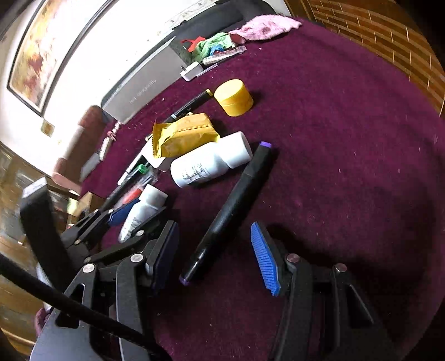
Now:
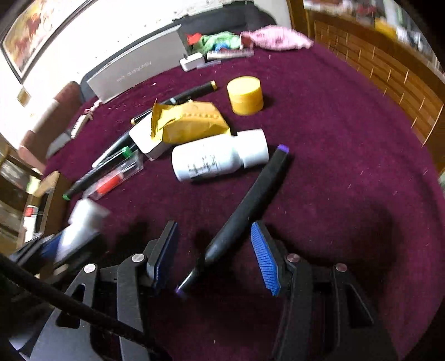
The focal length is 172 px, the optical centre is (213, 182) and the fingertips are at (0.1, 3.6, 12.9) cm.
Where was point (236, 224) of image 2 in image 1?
[222, 221]
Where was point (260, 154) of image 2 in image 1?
[241, 155]
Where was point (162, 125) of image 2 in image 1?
[161, 143]
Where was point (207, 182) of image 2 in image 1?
[205, 185]
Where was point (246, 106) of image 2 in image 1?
[235, 107]
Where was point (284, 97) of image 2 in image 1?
[274, 89]
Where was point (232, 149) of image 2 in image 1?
[215, 155]
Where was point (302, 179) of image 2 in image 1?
[287, 171]
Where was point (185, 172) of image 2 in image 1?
[182, 181]
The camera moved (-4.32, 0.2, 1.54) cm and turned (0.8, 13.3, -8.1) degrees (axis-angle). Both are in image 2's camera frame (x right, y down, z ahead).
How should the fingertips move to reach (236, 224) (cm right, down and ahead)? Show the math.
Same point in image 1: (222, 221)
Lens distortion: small
Without the rotation = (222, 221) rotated by (-0.8, -13.3, 8.1) degrees = (176, 222)
Parallax in x = 176 − 236 = -60 px
Pixels from centre = 176 − 213 = -37 px
Depth = (focal length × move right − pixels from centre × move ahead) ÷ parallax = (172 × (-4.32) − (-37) × 1.54) ÷ (-60) = (-743.04 − (-56.98)) ÷ (-60) = -686.06 ÷ (-60) = 11.4 cm
Right of the camera = (x − centre x) × depth ÷ focal length = (236 − 213) × 11.4 ÷ 172 = 1.5 cm
Down from the camera = (y − centre y) × depth ÷ focal length = (224 − 182) × 11.4 ÷ 172 = 2.8 cm
Offset = (right, down, depth) − fingertips = (1.5, 2.8, 11.4) − (0.1, 3.6, 12.9) = (1.4, -0.8, -1.5) cm
Between the fingers? maybe
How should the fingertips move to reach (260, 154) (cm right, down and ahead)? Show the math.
Same point in image 1: (241, 155)
Lens distortion: small
Without the rotation = (241, 155) rotated by (-0.8, -13.3, 8.1) degrees = (204, 159)
Parallax in x = 204 − 260 = -56 px
Pixels from centre = 204 − 213 = -9 px
Depth = (focal length × move right − pixels from centre × move ahead) ÷ parallax = (172 × (-4.32) − (-9) × 1.54) ÷ (-56) = (-743.04 − (-13.86)) ÷ (-56) = -729.18 ÷ (-56) = 13.0 cm
Right of the camera ≈ 3.7 cm
Down from the camera ≈ -2.2 cm
Offset = (right, down, depth) − fingertips = (3.7, -2.2, 13.0) − (0.1, 3.6, 12.9) = (3.6, -5.8, 0.1) cm
Between the fingers? no
